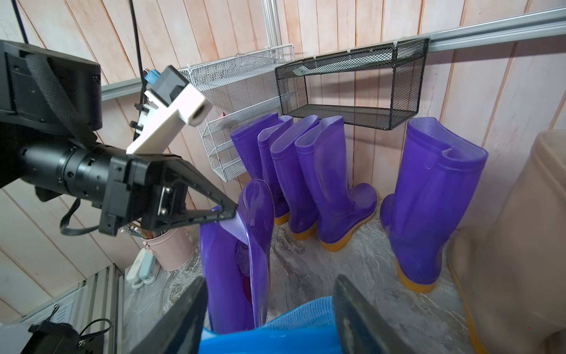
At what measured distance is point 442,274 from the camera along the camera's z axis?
0.393 m

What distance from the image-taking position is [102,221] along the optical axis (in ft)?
0.538

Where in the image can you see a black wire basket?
[352,113]

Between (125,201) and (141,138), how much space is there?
58 mm

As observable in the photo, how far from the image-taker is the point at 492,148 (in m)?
0.388

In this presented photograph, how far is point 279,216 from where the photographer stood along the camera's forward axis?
23.10 inches

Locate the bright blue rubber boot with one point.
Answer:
(275,334)

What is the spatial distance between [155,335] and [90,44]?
0.667 metres

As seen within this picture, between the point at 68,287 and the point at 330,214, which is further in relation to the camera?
the point at 68,287

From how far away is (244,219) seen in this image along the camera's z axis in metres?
0.205

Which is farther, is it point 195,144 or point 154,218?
point 195,144

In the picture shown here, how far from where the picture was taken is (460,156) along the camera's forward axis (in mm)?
241

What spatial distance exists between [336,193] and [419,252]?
168 mm

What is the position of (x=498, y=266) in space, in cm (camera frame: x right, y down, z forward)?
(30.1, 11.3, 26.2)

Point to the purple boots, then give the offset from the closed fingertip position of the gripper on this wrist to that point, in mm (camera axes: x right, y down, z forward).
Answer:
[305, 172], offset (66, -55, 292)

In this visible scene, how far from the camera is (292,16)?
0.630m

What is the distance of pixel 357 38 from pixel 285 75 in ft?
0.657

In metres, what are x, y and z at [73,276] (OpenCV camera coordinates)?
(-0.556, 0.268, 0.555)

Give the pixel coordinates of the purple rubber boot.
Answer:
(235,263)

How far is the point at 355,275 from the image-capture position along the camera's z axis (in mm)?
428

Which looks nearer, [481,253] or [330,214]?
[481,253]
